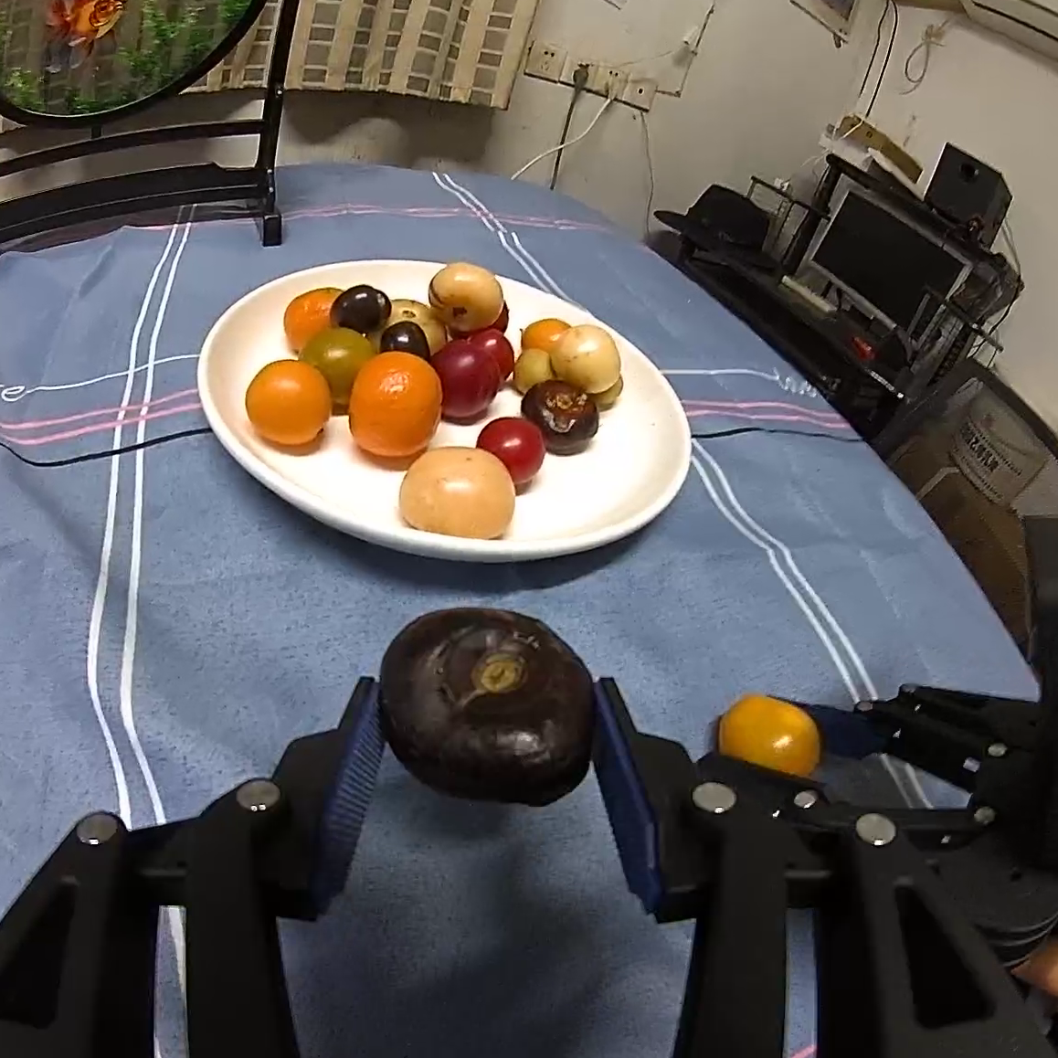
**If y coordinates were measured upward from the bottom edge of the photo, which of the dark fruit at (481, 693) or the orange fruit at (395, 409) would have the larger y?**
The orange fruit

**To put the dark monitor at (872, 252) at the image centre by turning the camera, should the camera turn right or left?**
Right

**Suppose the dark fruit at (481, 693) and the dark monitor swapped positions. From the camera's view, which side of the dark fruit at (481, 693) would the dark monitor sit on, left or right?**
Left

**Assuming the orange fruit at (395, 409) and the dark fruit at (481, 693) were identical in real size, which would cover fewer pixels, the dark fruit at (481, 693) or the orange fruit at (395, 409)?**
The orange fruit

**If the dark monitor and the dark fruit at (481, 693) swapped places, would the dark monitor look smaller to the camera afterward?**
No

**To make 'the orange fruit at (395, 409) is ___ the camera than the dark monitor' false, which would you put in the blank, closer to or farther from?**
Farther from

